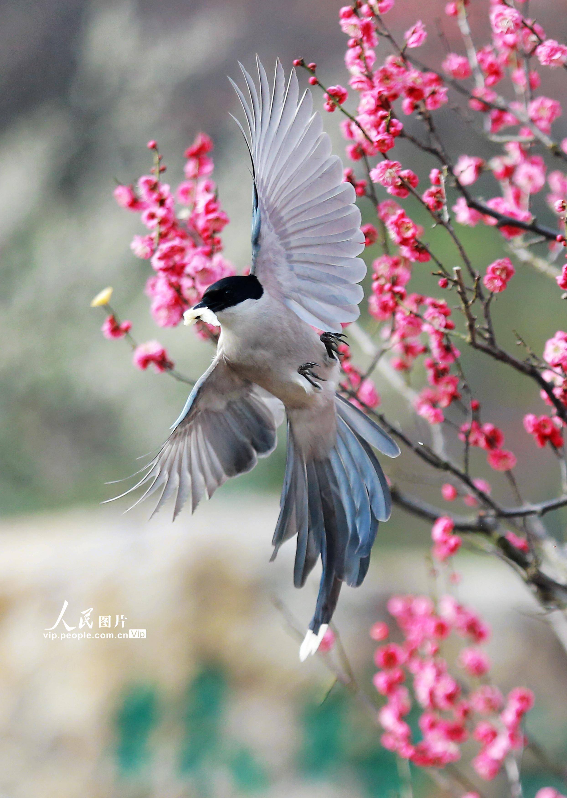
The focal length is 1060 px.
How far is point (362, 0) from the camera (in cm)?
83.5
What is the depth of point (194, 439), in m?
0.82
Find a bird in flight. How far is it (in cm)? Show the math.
Location: (285, 355)
Edge pixels: (281, 68), (300, 657)
Apparent size = √((300 - 281)² + (657 - 68)²) = 589 px
Actual size ≈ 41.0 cm
Depth = focal length × actual size / apparent size = 1060 × 41.0 / 589 = 73.8 cm
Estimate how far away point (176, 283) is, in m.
0.88
